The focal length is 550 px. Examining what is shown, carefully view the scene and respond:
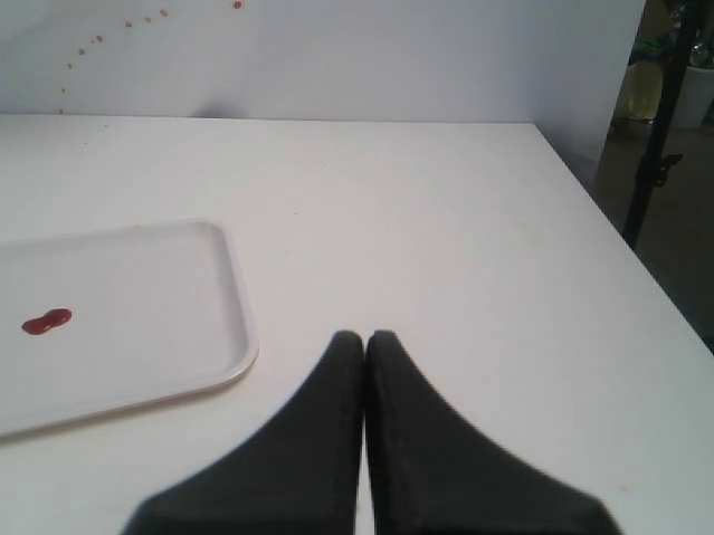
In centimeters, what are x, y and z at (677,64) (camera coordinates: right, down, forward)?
(42.2, -26.8, 72.2)

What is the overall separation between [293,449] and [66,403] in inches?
12.03

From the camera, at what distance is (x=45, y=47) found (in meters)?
0.627

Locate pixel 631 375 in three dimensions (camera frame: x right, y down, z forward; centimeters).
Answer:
(17.7, 6.9, 36.1)

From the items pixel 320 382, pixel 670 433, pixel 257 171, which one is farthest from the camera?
pixel 257 171

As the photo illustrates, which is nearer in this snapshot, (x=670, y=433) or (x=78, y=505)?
(x=78, y=505)

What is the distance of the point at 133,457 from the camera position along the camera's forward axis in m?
0.300

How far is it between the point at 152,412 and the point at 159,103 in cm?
47.3

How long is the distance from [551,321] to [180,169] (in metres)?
0.395

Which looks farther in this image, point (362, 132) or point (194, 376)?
point (362, 132)

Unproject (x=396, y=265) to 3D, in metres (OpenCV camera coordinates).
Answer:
(0.032, -0.002, 0.451)

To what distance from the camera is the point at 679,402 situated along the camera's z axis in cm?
34.5

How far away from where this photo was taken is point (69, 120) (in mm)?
672

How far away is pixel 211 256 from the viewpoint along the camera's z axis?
448 mm

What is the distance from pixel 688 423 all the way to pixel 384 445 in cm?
32.6

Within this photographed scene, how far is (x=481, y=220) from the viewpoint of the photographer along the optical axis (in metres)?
0.513

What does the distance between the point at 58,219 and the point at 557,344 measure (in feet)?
1.392

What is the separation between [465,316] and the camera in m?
0.402

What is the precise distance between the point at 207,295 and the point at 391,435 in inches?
13.83

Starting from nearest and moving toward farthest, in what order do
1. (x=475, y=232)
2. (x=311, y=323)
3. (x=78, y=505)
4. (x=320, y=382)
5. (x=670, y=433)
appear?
(x=320, y=382) < (x=78, y=505) < (x=670, y=433) < (x=311, y=323) < (x=475, y=232)

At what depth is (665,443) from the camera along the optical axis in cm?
31.9

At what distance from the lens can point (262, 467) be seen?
0.217 feet

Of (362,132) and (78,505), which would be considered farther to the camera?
(362,132)
